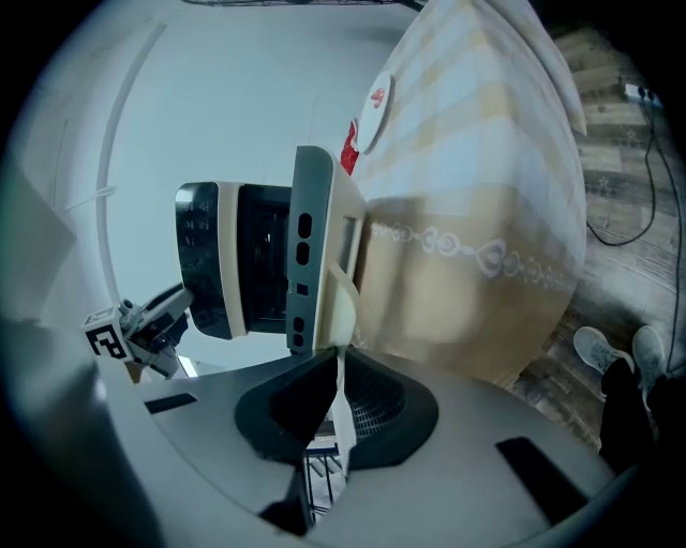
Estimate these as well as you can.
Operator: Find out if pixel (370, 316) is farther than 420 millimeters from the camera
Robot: No.
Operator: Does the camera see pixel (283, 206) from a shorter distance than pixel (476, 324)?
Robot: No.
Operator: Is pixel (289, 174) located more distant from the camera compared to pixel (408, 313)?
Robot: Yes.
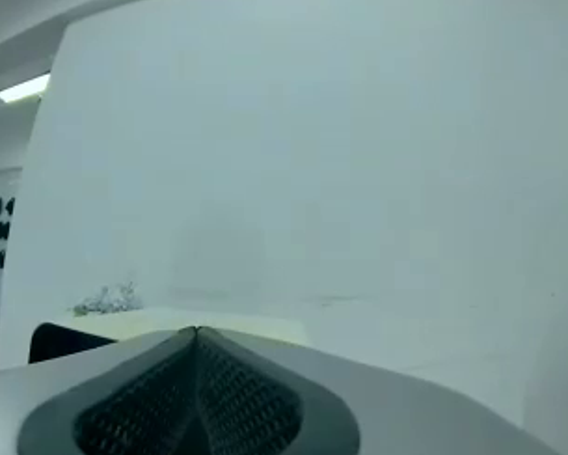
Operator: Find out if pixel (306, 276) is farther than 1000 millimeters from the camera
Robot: No.
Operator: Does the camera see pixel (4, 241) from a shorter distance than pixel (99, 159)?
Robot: No.
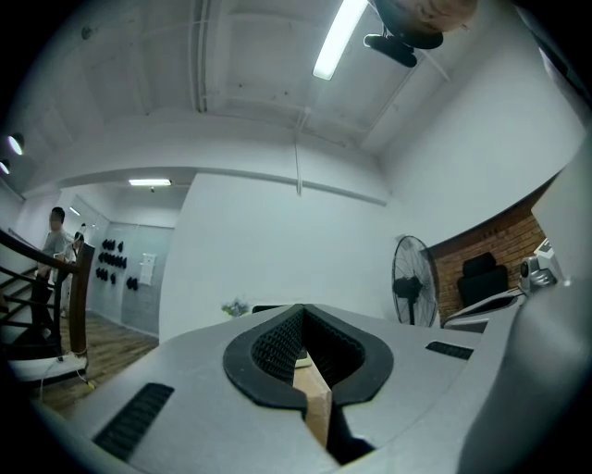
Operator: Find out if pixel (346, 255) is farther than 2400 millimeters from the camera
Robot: No.
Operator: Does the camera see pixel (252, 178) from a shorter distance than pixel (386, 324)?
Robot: No.
